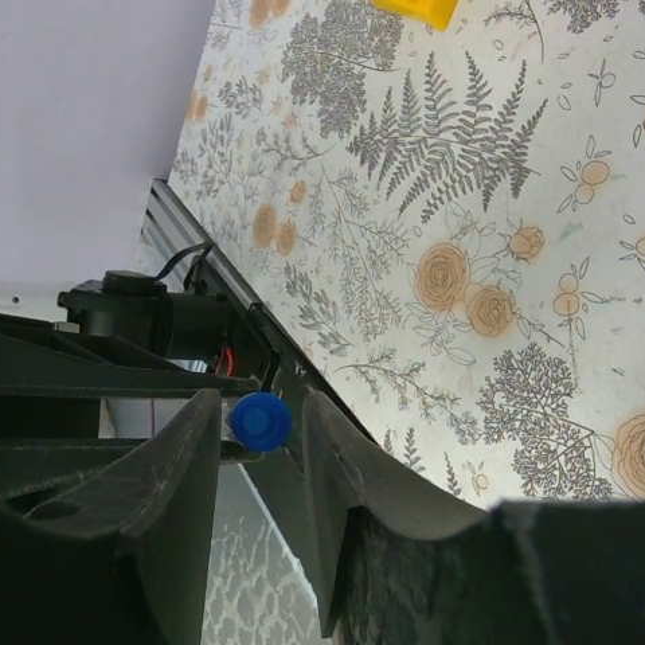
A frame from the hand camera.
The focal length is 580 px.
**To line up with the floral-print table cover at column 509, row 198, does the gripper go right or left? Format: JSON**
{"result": "right"}

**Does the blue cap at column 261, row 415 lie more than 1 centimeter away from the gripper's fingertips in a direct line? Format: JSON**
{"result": true}

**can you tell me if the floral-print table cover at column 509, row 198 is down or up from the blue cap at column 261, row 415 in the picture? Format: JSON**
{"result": "up"}

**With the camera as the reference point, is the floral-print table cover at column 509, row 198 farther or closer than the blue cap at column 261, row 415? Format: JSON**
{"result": "farther"}

